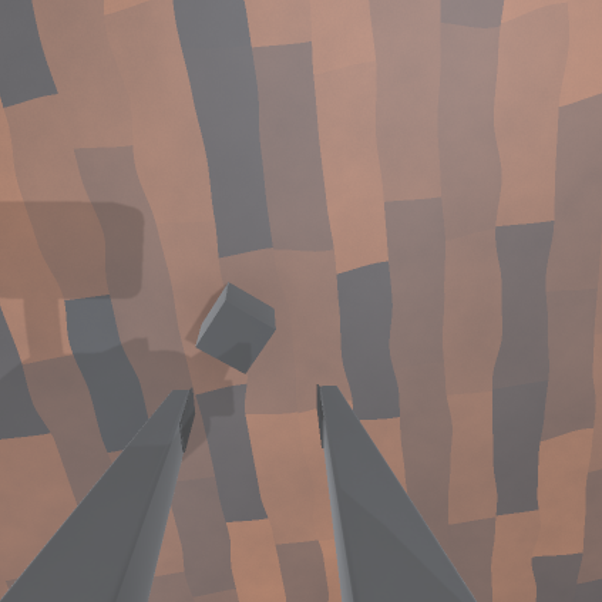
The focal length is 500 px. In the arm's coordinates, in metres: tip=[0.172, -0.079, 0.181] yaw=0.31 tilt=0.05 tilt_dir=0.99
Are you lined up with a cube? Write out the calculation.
Cube: at (236, 328)
Where the gripper would land: (256, 284)
Error right in the picture ≈ -0.009 m
Error up in the picture ≈ -0.013 m
Picture right, in the arm's axes = (cos(yaw), sin(yaw)) = (cos(0.31), sin(0.31)) = (0.952, 0.305)
Picture up, in the arm's axes = (-sin(yaw), cos(yaw)) = (-0.305, 0.952)
Move = error right * picture right + error up * picture up = -0.009 * (0.952, 0.305) + (-0.013) * (-0.305, 0.952) = (-0.005, -0.015) m
New position = tip + move = (0.172, -0.079) + (-0.005, -0.015) = (0.167, -0.094) m
Length of the move = sqrt((-0.005)^2 + (-0.015)^2) = 0.016 m
Lined up (within 0.02 m)? 0.016 < 0.02, so yes
